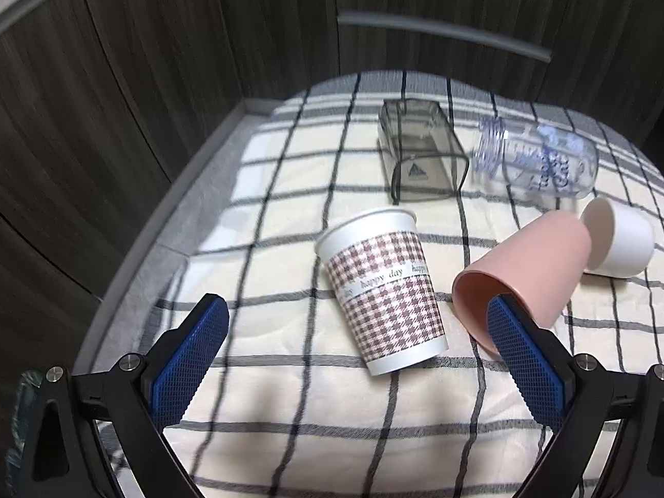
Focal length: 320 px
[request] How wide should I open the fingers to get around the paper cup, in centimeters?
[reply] 5.7
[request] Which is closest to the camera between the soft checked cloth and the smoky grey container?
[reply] soft checked cloth
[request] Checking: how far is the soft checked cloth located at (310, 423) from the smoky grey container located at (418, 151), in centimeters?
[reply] 21.3
